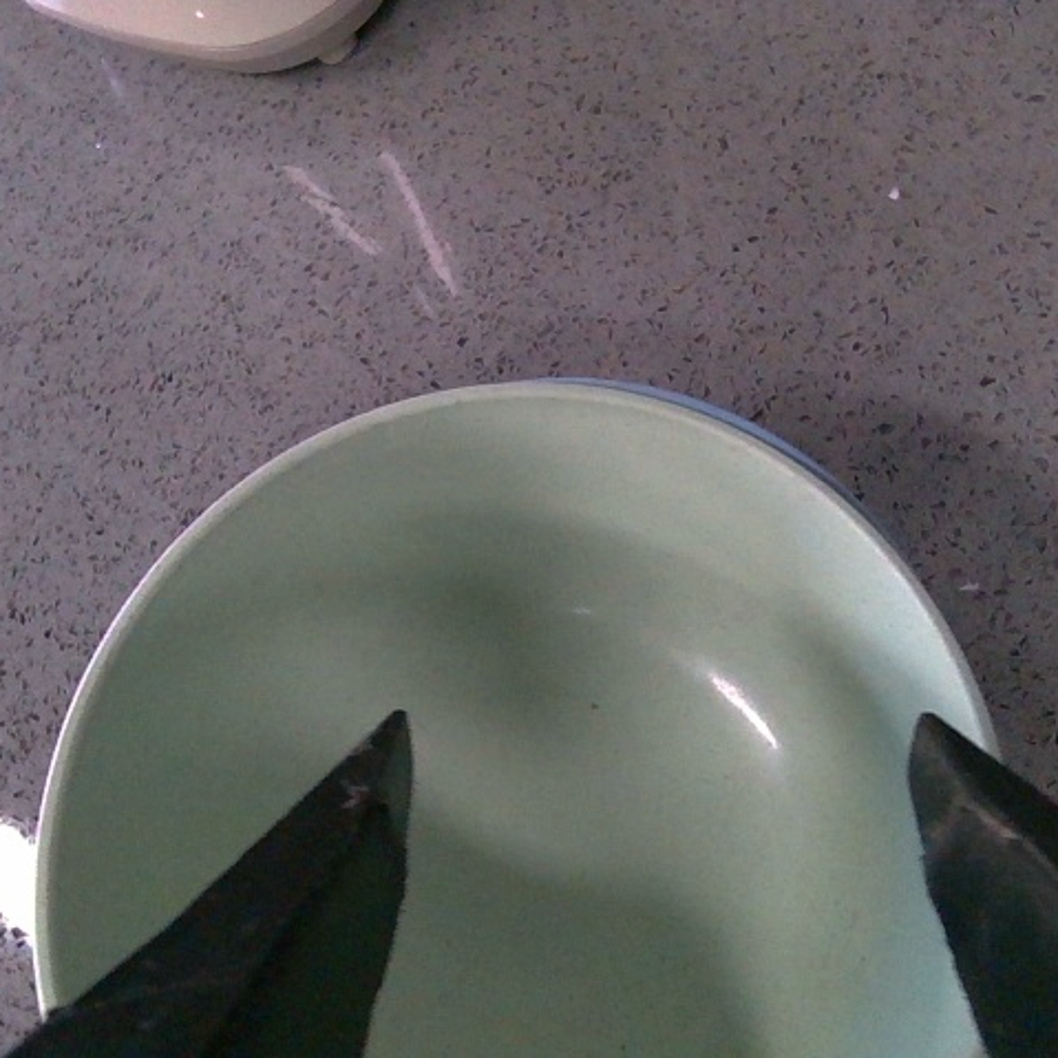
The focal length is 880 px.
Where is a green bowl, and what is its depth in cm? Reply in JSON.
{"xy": [663, 661], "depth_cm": 19.5}
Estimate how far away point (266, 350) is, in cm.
24.8
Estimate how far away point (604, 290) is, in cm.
23.0
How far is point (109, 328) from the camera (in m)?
0.261
